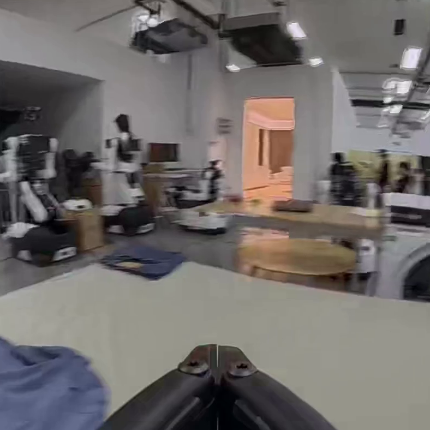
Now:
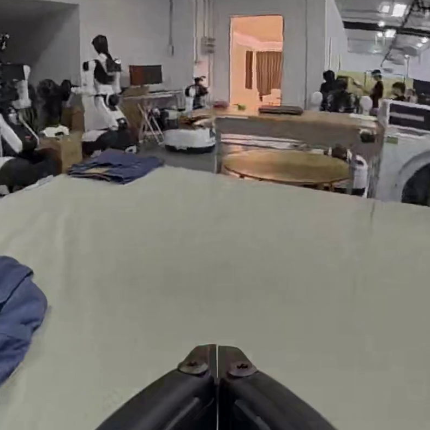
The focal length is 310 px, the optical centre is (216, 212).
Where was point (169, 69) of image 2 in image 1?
[186, 148]
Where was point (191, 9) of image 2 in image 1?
[208, 89]
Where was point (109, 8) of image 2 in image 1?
[131, 85]
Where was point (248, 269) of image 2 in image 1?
[263, 366]
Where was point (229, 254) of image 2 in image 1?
[248, 353]
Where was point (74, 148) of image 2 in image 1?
[94, 222]
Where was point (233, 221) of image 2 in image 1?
[250, 322]
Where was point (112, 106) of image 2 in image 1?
[132, 183]
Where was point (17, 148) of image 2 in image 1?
[41, 218]
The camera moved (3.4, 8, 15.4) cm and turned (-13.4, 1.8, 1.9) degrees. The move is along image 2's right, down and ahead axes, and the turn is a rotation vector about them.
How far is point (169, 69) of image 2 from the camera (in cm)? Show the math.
Same point in image 1: (186, 148)
Lens distortion: too large to triangulate
Estimated depth ≈ 580.0 cm
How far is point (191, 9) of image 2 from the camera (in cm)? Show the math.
Same point in image 1: (208, 89)
Lens distortion: too large to triangulate
Estimated depth ≈ 521.1 cm
